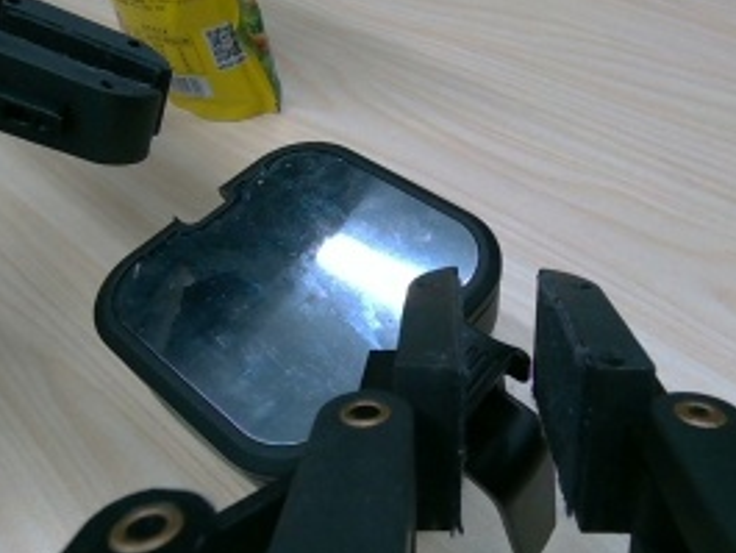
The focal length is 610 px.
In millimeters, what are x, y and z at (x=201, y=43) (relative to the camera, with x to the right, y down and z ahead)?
(-75, -107, 288)

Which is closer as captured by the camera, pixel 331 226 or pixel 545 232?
pixel 331 226

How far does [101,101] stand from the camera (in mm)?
158

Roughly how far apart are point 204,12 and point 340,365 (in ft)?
0.756

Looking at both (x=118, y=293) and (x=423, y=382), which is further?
(x=118, y=293)

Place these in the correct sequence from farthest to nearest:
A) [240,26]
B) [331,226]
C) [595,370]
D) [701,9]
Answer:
[701,9], [240,26], [331,226], [595,370]

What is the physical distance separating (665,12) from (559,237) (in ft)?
0.622

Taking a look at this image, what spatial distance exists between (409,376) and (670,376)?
0.529 ft

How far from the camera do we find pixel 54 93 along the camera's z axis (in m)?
0.157

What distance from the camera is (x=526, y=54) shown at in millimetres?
324

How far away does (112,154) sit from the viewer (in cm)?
17.0

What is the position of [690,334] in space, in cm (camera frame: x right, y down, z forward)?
(11.7, 2.1, 20.7)

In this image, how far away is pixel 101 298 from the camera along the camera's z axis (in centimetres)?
14.1

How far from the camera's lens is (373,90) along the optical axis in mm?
320

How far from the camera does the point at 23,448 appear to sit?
8.74 inches

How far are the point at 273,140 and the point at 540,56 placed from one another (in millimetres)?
150

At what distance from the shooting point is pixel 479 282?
0.352ft

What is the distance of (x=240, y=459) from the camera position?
0.328 ft

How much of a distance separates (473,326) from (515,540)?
4.1cm

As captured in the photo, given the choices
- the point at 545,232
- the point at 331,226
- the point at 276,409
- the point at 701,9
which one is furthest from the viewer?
the point at 701,9

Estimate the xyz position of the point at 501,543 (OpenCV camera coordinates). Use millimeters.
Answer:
(40, 80, 176)

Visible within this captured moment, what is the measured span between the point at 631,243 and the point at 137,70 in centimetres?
18.5

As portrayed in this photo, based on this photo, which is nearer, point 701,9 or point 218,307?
point 218,307
